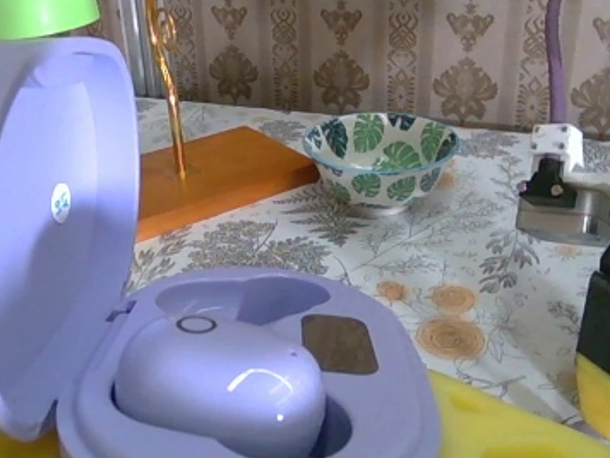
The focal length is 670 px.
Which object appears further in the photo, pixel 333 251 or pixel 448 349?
pixel 333 251

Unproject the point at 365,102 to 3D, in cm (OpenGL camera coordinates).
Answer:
(7.1, 15.0, -78.7)

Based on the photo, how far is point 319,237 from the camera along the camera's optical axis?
512 millimetres

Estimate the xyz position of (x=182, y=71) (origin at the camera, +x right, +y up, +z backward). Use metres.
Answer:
(-0.161, 0.207, -0.853)

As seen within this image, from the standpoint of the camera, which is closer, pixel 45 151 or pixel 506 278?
pixel 45 151

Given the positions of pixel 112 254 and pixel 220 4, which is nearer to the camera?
pixel 112 254

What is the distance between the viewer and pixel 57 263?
10.6cm

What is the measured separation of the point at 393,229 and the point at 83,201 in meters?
0.418

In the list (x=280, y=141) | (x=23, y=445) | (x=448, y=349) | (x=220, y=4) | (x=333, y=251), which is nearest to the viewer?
(x=23, y=445)

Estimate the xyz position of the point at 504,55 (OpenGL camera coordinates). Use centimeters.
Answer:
(20.9, 18.3, -71.0)

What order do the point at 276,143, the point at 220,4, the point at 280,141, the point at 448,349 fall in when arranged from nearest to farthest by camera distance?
the point at 448,349, the point at 276,143, the point at 280,141, the point at 220,4

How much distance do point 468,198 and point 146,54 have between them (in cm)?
47.6

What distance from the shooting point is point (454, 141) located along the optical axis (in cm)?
53.6

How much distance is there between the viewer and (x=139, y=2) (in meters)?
0.798

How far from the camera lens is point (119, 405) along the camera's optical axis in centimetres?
7.6

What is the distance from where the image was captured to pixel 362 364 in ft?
0.285

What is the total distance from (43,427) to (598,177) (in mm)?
315

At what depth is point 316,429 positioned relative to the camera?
7.8 centimetres

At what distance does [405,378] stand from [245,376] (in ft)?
0.072

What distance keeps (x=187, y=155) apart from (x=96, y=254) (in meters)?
0.502

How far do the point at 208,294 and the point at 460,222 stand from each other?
44.5 cm

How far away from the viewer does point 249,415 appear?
72mm

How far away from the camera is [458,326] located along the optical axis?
417mm
